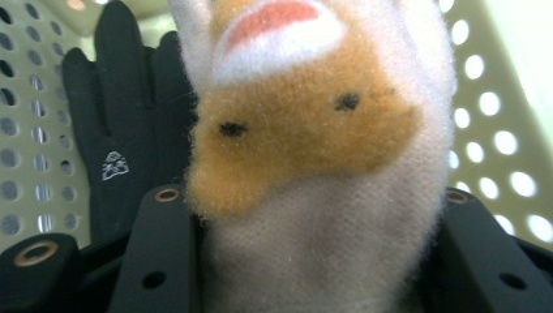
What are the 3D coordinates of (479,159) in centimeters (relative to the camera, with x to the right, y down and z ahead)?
(8.2, 0.1, 11.4)

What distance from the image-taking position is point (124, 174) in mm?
141

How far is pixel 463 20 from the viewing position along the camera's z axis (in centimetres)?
10.7

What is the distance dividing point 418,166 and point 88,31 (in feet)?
0.736

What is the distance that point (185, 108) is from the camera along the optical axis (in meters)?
0.146

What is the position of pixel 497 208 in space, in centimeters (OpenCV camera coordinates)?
(8.7, 2.0, 11.0)

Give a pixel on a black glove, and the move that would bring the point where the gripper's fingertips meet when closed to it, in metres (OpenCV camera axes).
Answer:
[124, 131], offset (-0.089, -0.015, 0.035)

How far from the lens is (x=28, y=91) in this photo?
0.147 m

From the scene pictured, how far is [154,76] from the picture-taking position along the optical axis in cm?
15.5

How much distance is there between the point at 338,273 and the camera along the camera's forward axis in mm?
66

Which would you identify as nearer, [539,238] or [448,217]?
[448,217]

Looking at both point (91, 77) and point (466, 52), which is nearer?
point (466, 52)

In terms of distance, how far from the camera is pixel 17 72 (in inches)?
5.71

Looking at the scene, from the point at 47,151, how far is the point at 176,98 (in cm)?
7.5

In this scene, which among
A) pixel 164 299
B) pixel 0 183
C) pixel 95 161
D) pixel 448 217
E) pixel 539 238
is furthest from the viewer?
pixel 95 161

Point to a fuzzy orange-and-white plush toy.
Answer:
(312, 150)

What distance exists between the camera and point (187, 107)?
147mm

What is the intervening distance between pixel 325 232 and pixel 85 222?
15.4 centimetres

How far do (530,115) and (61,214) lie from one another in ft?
0.680
